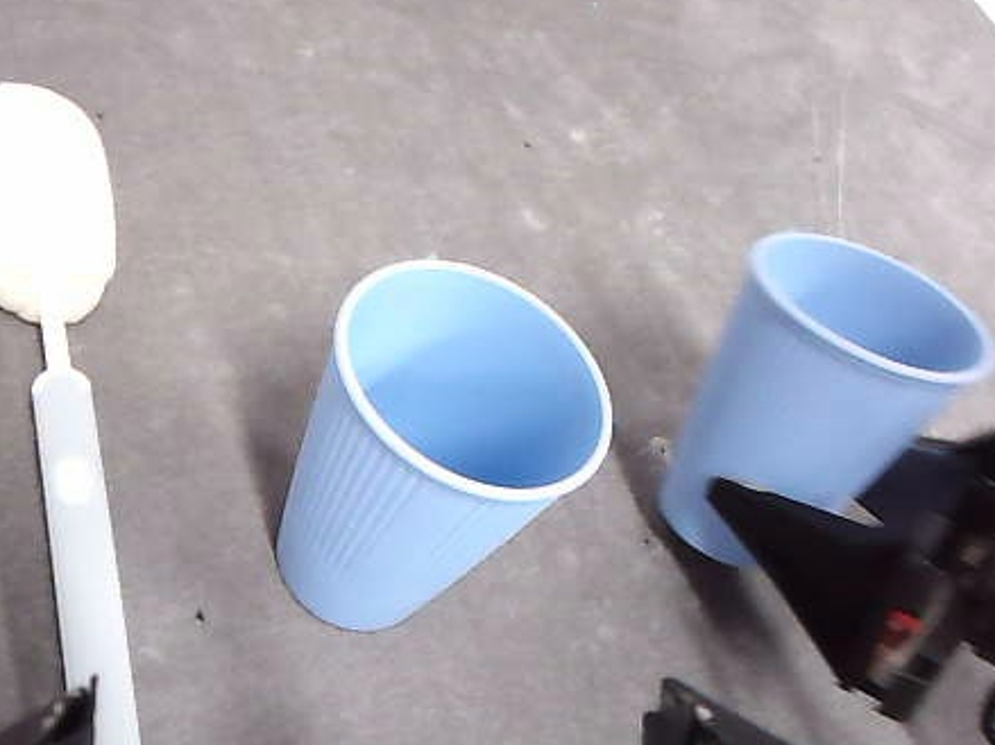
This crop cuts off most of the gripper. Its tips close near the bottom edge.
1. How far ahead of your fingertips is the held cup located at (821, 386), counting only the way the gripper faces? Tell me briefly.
Still 20.5 cm.
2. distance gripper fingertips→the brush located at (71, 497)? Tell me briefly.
It measures 20.9 cm.
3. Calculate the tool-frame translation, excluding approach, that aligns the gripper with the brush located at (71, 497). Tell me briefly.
Shift 9.4 cm left and 3.5 cm down.
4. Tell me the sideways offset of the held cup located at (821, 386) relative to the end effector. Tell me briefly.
Roughly 14.1 cm right for the held cup located at (821, 386).
